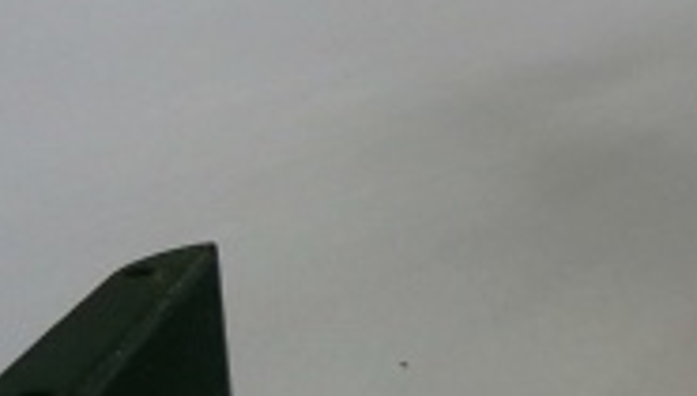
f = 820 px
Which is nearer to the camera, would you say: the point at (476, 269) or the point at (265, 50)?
point at (476, 269)
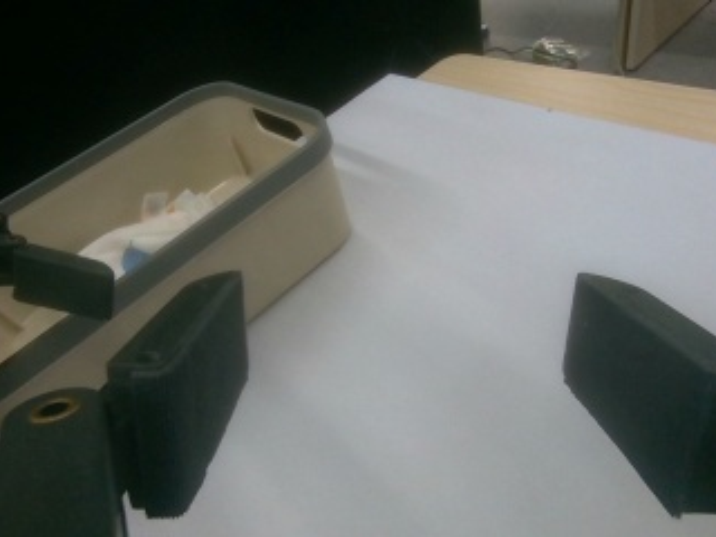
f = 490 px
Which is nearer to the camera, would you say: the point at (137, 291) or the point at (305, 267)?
point at (137, 291)
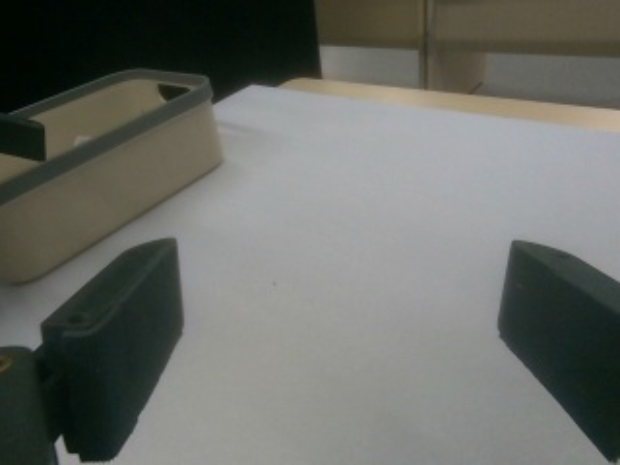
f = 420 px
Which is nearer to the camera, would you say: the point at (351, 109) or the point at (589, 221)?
point at (589, 221)
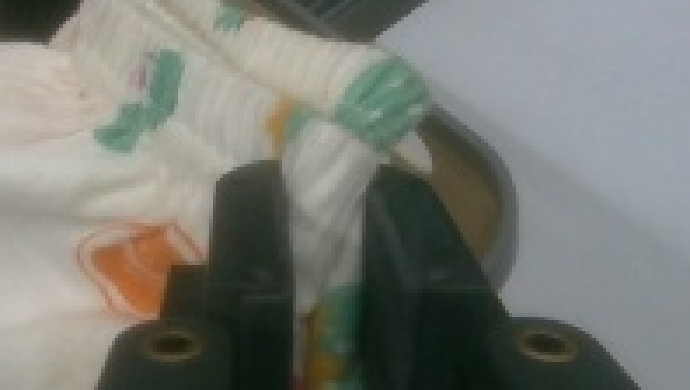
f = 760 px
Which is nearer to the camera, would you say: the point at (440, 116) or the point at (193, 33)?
point at (193, 33)
